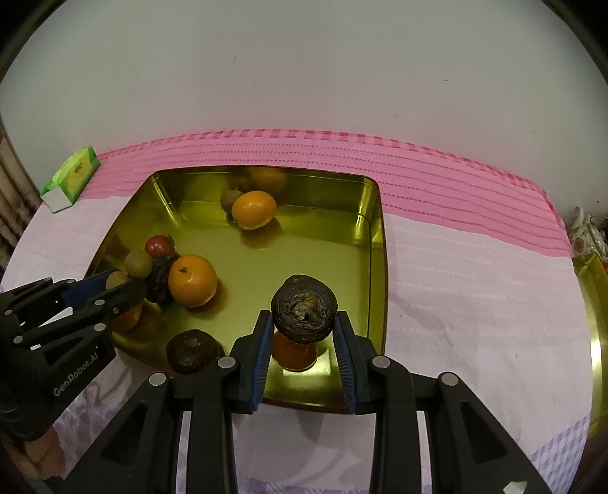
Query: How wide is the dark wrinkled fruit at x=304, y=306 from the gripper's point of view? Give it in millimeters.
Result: Maybe 34 mm.
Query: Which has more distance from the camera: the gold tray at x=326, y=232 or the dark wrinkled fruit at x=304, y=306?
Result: Looks like the gold tray.
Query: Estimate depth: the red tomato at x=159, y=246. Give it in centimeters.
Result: Roughly 18.2 cm.
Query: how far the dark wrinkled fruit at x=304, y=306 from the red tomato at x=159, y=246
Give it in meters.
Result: Close to 0.151 m.
